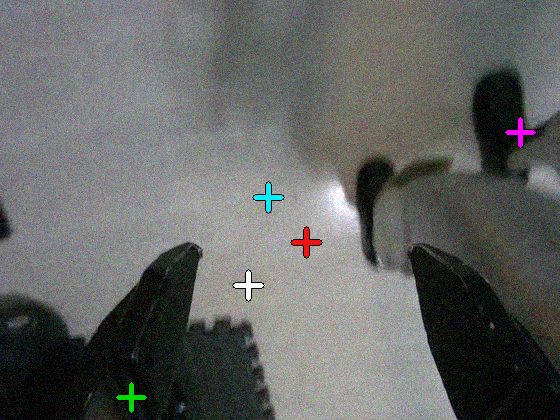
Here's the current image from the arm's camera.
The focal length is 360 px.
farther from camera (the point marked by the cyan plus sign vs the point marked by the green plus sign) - the point marked by the cyan plus sign
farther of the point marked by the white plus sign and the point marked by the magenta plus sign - the point marked by the white plus sign
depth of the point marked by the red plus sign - 0.614 metres
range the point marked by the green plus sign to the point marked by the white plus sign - 0.590 metres
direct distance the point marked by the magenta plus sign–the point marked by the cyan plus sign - 0.398 metres
